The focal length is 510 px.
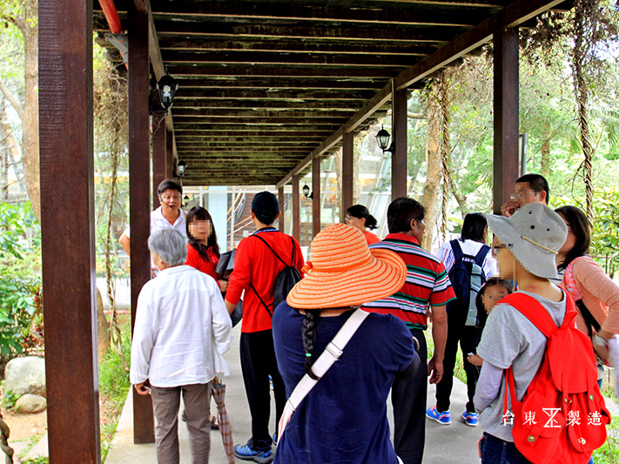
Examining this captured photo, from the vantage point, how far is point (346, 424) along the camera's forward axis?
1.55 meters

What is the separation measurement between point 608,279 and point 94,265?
223 cm

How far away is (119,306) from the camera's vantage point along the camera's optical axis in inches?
569

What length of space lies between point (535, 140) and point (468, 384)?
1144cm

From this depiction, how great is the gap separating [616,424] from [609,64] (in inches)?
127

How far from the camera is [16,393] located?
6.63 m

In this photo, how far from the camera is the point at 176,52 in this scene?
5733mm

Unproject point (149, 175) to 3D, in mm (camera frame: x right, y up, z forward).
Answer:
(-1268, 448, 4001)

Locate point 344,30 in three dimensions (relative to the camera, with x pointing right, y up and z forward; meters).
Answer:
(0.36, 2.09, 5.30)

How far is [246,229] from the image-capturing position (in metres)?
24.5

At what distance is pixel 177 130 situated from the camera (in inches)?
378

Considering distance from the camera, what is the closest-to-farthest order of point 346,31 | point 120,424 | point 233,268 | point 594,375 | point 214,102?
point 594,375 < point 233,268 < point 120,424 < point 346,31 < point 214,102

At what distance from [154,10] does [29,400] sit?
17.0ft

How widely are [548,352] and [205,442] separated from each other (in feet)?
6.25

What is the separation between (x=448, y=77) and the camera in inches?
278

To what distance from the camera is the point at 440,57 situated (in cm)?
559

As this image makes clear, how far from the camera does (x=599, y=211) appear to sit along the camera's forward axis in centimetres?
728

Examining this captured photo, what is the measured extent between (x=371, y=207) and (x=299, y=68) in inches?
702

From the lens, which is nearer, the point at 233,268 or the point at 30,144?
the point at 233,268

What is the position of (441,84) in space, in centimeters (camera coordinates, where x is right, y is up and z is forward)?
(178, 198, 691)

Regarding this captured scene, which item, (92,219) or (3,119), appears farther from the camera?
(3,119)

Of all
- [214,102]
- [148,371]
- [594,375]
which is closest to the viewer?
[594,375]

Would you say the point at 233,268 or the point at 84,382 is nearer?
the point at 84,382
